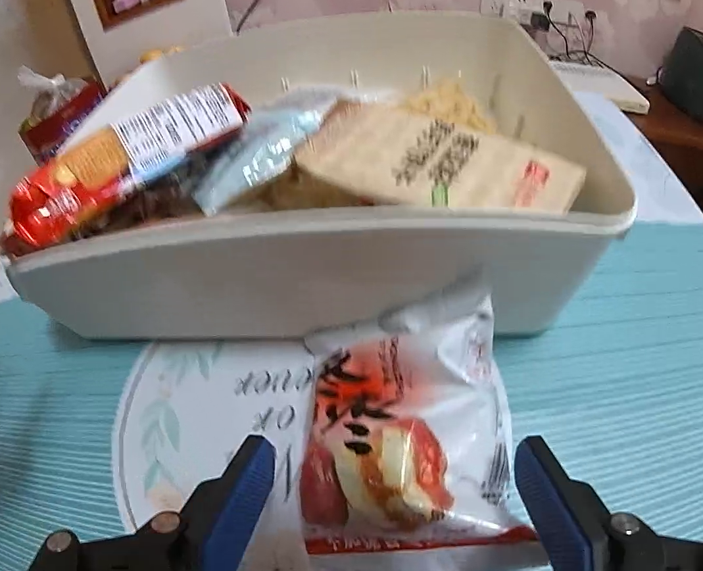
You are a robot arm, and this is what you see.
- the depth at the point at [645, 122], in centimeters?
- Approximately 85 centimeters.
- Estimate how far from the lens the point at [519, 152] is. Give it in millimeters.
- Approximately 156 millimeters.
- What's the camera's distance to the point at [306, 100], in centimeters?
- Approximately 23 centimeters.
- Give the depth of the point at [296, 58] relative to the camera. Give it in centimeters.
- Approximately 30 centimeters.
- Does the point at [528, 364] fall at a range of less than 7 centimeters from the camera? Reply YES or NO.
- NO.
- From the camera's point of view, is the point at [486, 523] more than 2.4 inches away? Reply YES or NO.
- YES.
